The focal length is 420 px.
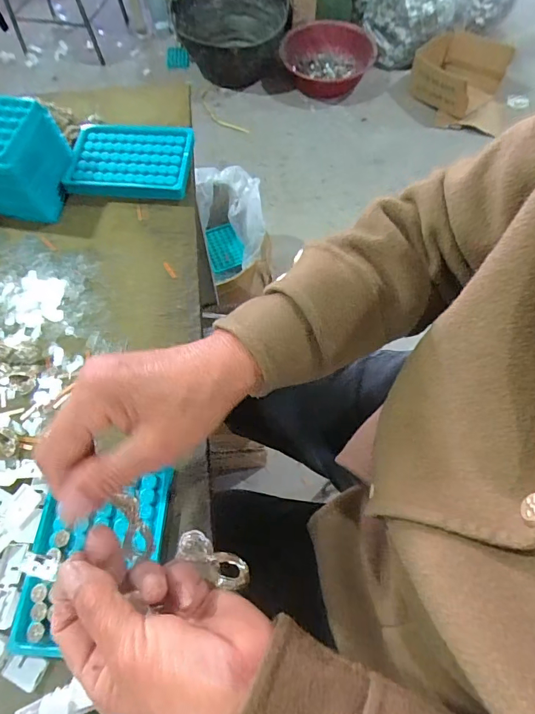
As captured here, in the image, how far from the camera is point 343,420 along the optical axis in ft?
1.52

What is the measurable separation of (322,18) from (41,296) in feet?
5.80

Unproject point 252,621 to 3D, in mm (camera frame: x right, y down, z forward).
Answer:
(-8, 137, 218)

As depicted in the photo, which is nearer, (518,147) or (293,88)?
(518,147)

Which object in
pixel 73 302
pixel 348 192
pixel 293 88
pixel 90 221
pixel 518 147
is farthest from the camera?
pixel 293 88

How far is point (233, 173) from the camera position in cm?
100.1

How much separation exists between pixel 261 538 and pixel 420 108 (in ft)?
5.34

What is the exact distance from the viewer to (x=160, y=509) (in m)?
0.28

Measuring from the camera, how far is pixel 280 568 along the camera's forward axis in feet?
1.60

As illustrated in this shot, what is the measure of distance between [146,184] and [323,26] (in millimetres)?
1593

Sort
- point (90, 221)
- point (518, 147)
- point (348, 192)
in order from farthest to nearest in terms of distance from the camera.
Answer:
1. point (348, 192)
2. point (90, 221)
3. point (518, 147)

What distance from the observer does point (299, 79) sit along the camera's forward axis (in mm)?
1522

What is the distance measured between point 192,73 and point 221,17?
23.9 cm

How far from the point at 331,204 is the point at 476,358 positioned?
129.4 cm

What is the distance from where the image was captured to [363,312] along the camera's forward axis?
27.9cm

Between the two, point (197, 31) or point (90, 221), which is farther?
point (197, 31)

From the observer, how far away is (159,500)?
279mm

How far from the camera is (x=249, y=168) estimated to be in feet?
4.78

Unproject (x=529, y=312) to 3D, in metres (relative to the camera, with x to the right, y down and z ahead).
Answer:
(0.119, -0.020, 0.192)

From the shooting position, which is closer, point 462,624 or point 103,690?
point 462,624

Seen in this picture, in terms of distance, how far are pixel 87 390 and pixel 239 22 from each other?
75.25 inches

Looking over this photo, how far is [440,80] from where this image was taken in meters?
1.46

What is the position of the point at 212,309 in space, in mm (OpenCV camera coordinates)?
(-114, -98, 872)
